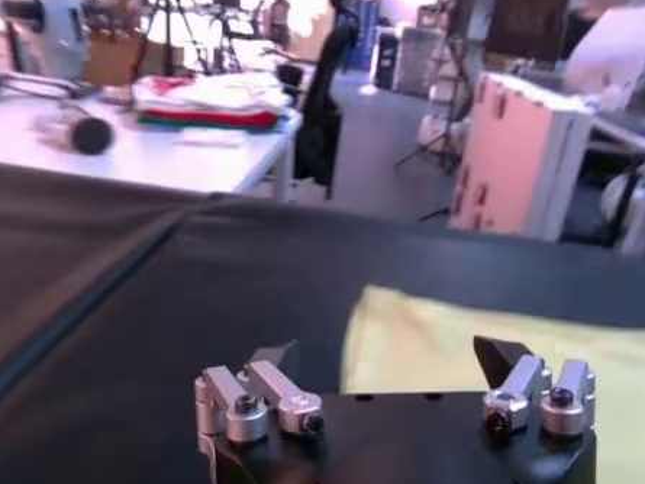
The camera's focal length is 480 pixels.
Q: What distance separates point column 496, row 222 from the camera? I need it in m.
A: 1.477
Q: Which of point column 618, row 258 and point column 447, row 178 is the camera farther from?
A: point column 447, row 178
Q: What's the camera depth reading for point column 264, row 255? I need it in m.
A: 0.545
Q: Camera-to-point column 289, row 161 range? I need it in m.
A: 1.208
